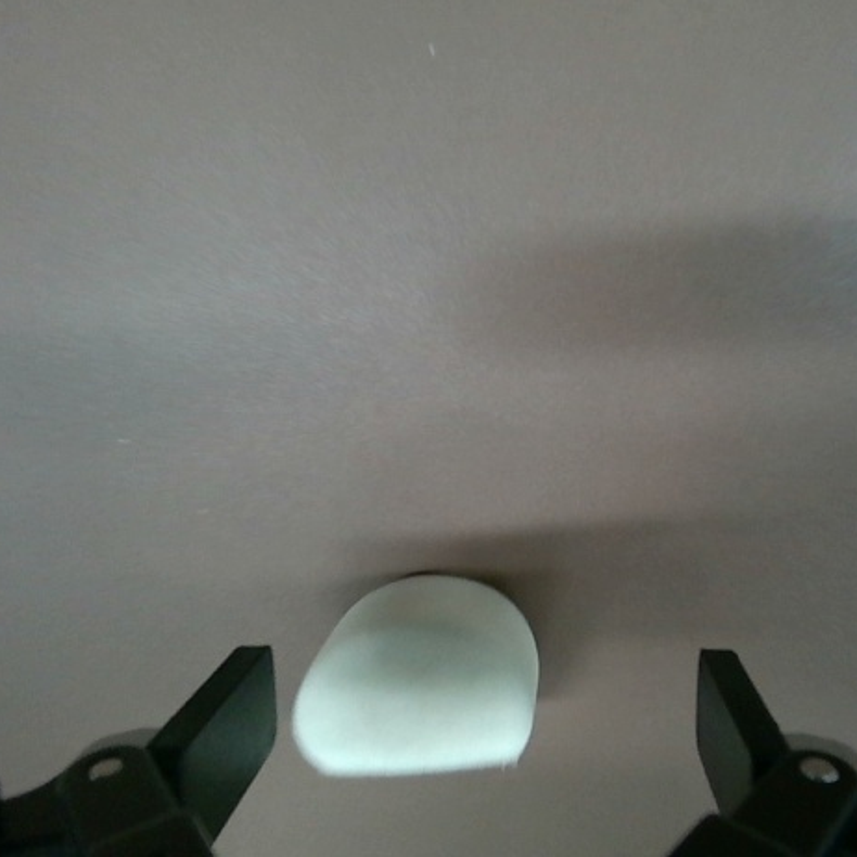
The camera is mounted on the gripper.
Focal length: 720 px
<question>What lateral offset separates the bun at (418, 679) from the gripper's fingertips, in centimeters?</question>
<answer>left by 1.7</answer>
